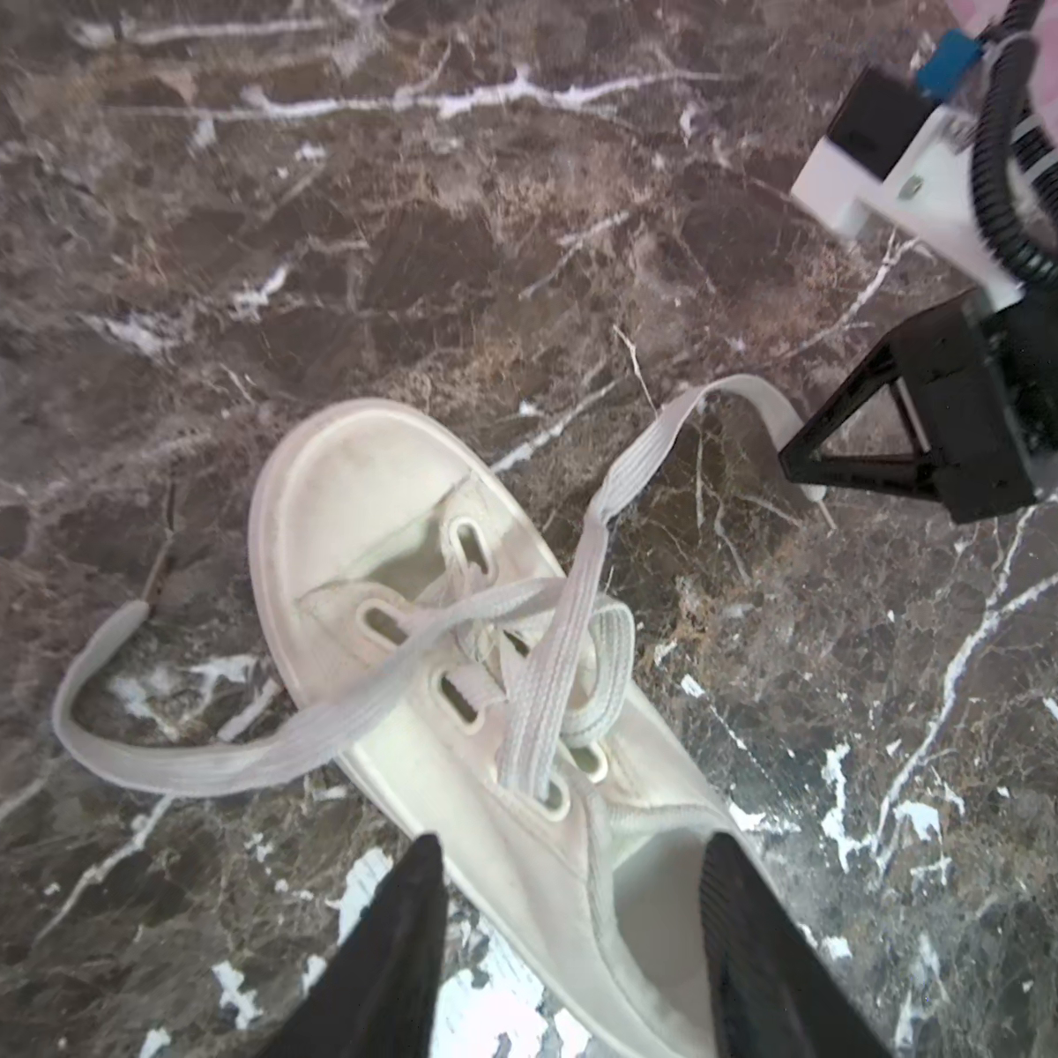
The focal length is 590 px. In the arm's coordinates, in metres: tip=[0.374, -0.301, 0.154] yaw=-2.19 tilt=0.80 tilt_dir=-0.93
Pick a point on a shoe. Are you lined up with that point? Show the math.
Shoe: pixel (455, 659)
Where the gripper would land if it went straight down: (478, 802)
Offset right in the picture ≈ -0.007 m
Offset up in the picture ≈ 0.038 m
Picture right, in the arm's axes = (cos(yaw), sin(yaw)) = (cos(-2.19), sin(-2.19)) = (-0.580, -0.814)
Picture up, in the arm's axes = (-sin(yaw), cos(yaw)) = (0.814, -0.580)
Move = offset right * picture right + offset up * picture up = -0.007 * (-0.580, -0.814) + 0.038 * (0.814, -0.580) = (0.035, -0.016) m
New position = tip + move = (0.374, -0.301) + (0.035, -0.016) = (0.409, -0.317) m
Length of the move = sqrt(0.035^2 + (-0.016)^2) = 0.038 m
Lined up (within 0.02 m)? 0.038 >= 0.02, so no
